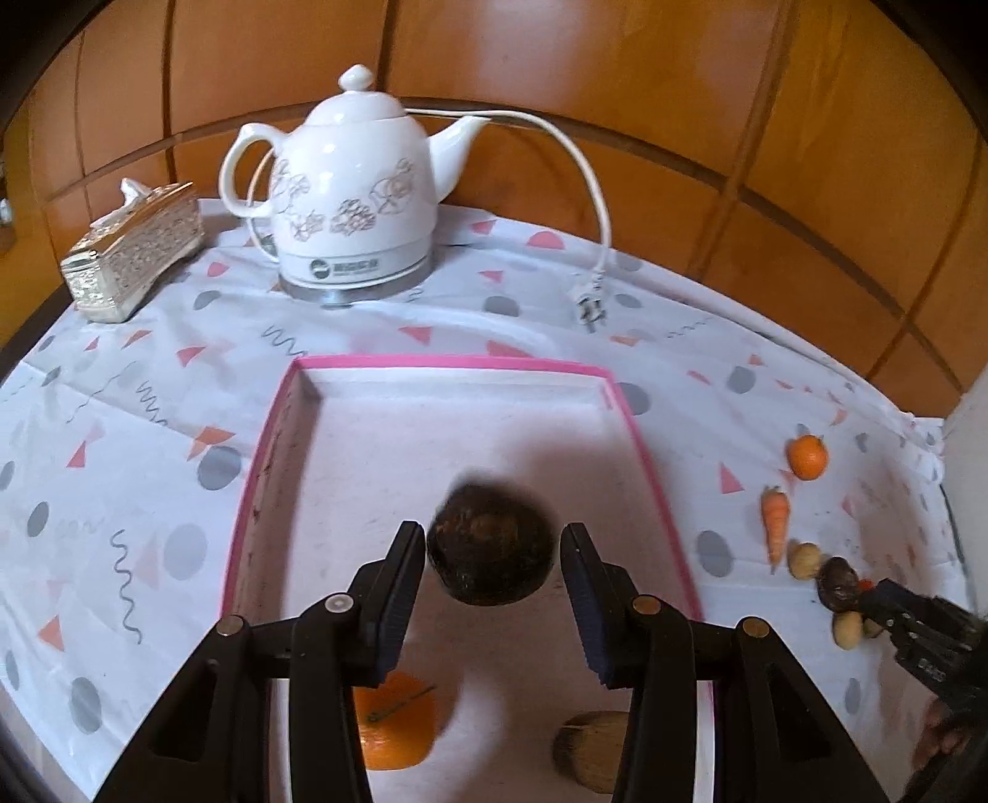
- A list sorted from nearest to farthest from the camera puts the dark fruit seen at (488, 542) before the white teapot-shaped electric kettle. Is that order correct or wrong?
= correct
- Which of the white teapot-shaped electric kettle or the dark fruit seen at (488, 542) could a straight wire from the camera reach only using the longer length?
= the white teapot-shaped electric kettle
